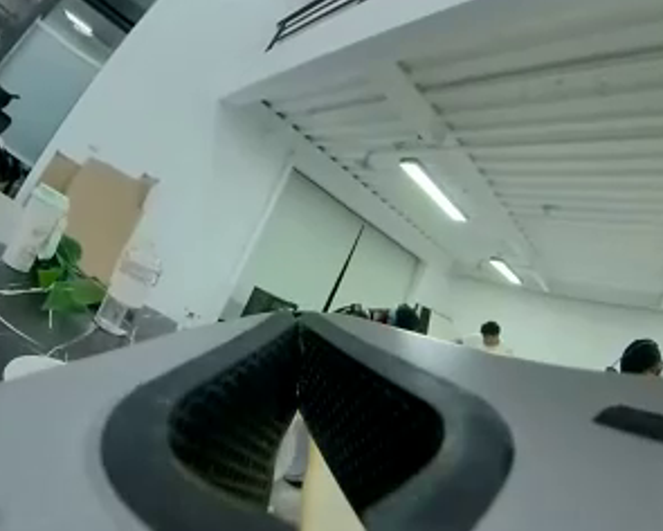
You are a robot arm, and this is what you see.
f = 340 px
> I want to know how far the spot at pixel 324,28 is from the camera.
about 2.13 m
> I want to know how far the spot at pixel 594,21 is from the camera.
about 1.24 m
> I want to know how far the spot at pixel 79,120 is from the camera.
about 2.42 m
